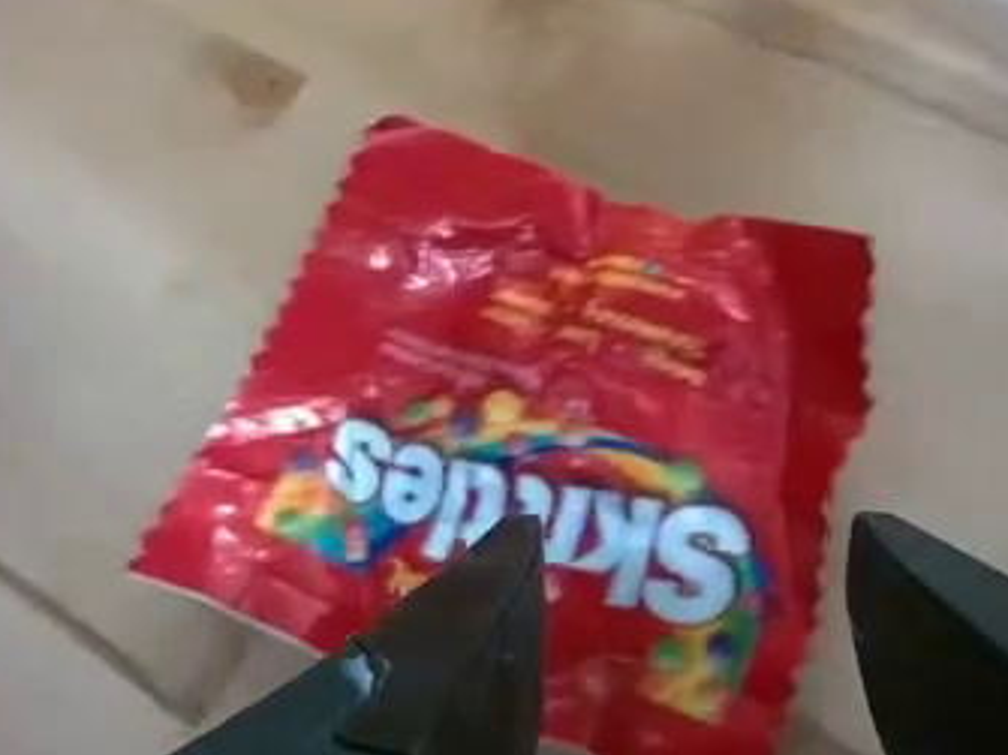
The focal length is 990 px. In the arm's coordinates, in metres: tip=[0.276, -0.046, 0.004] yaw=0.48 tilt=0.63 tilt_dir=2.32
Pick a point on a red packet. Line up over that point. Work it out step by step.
Red packet: pixel (558, 356)
Spot straight below the gripper: (728, 571)
Error right in the image ≈ -0.021 m
Error up in the image ≈ 0.028 m
Image right, in the arm's axes = (cos(yaw), sin(yaw)) = (cos(0.48), sin(0.48)) = (0.887, 0.462)
Image up, in the arm's axes = (-sin(yaw), cos(yaw)) = (-0.462, 0.887)
Move = error right * image right + error up * image up = -0.021 * (0.887, 0.462) + 0.028 * (-0.462, 0.887) = (-0.032, 0.015) m
Goal = tip + move = (0.276, -0.046) + (-0.032, 0.015) = (0.244, -0.031) m
Length of the move = sqrt((-0.032)^2 + 0.015^2) = 0.035 m
Lined up before the move (within 0.02 m)? 0.035 >= 0.02, so no
